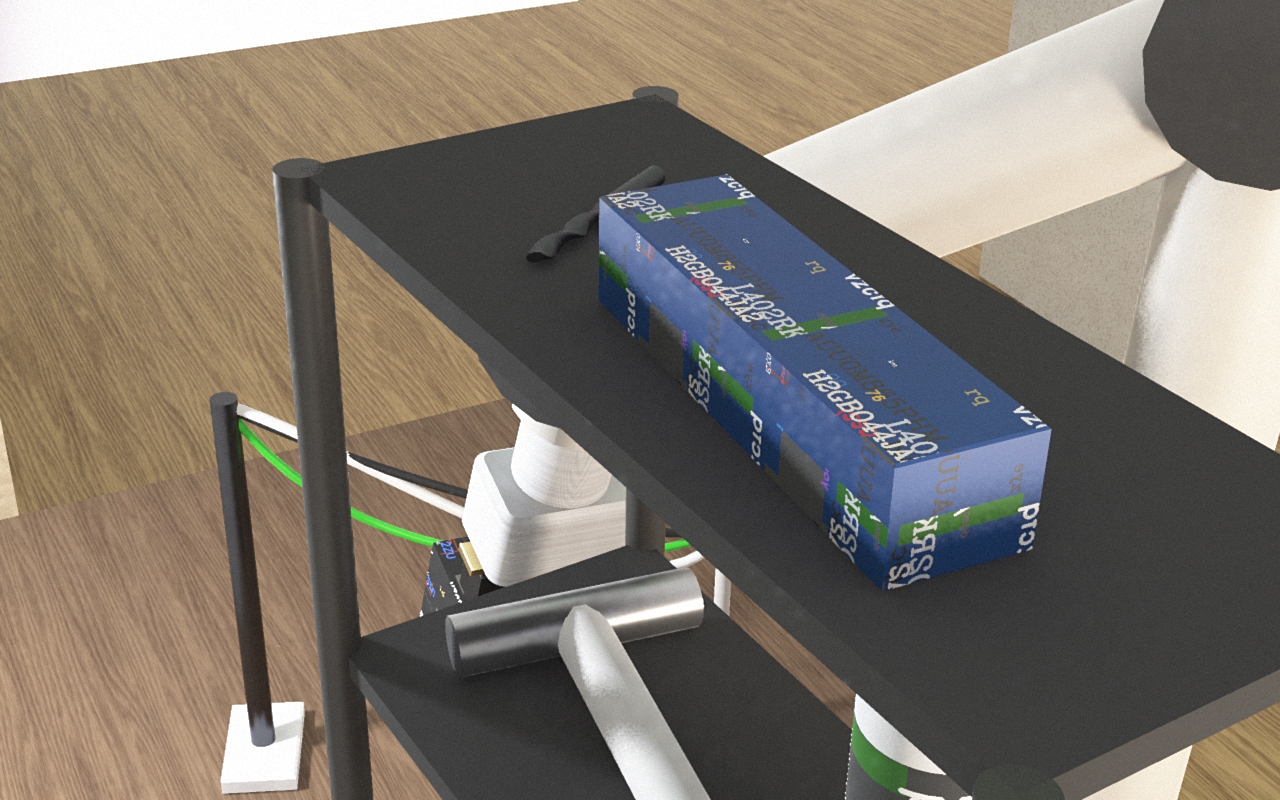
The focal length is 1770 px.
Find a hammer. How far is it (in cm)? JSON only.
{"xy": [597, 663], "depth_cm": 73.0}
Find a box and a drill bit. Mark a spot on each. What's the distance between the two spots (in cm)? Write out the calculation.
Box: pixel (824, 381), depth ≈ 45.4 cm
Drill bit: pixel (589, 218), depth ≈ 61.4 cm
Gap in the image plane ≈ 8.7 cm
Depth gap = 61.4 − 45.4 = 16.0 cm
Total distance = √(gap in the image plane² + depth gap²) = √(8.7² + 16.0²) = 18.2 cm
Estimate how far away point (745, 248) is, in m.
0.522
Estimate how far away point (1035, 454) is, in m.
0.439
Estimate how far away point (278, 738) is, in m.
1.387
